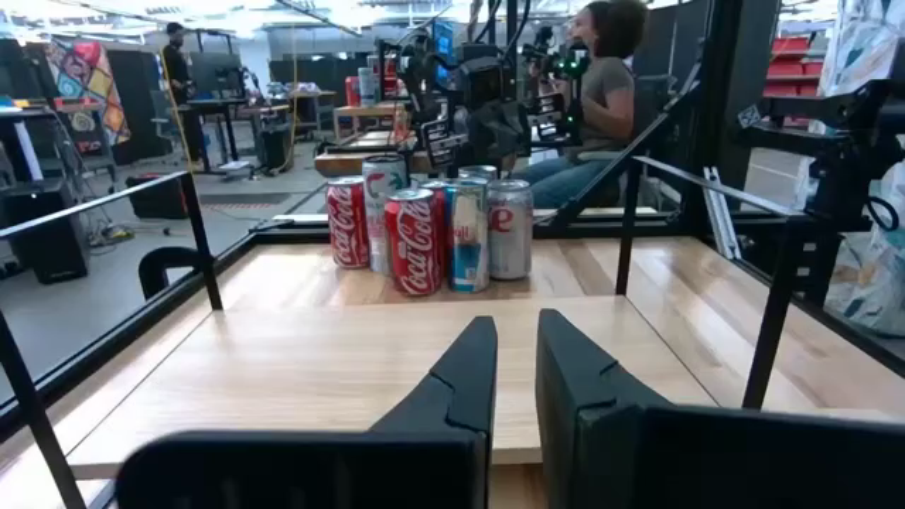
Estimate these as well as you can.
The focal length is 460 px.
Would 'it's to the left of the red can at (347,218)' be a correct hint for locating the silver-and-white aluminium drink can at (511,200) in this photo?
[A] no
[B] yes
[A] no
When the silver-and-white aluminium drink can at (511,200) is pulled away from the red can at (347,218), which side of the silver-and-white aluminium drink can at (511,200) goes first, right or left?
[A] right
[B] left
[A] right
